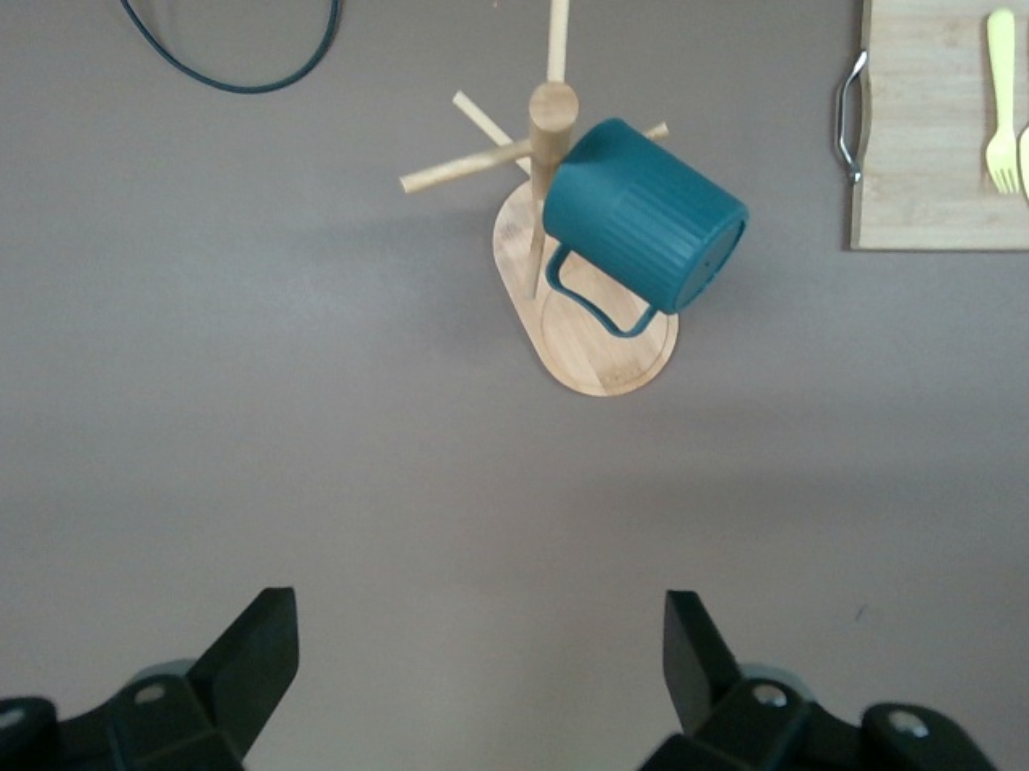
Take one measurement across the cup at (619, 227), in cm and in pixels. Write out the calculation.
Physical size ~ 10.9 cm
Edges: (553, 180), (703, 287)
Size in the image = sqrt((703 - 553)**2 + (287 - 180)**2) = 184 px
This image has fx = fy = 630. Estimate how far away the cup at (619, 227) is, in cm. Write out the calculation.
Distance = focal length * physical size / size in the image = 630 * 10.9 / 184 = 37.3 cm
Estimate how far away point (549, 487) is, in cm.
61.6
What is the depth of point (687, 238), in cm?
33.8
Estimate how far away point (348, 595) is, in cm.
63.1
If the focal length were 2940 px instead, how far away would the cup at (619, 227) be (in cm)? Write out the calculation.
Distance = focal length * physical size / size in the image = 2940 * 10.9 / 184 = 174.2 cm
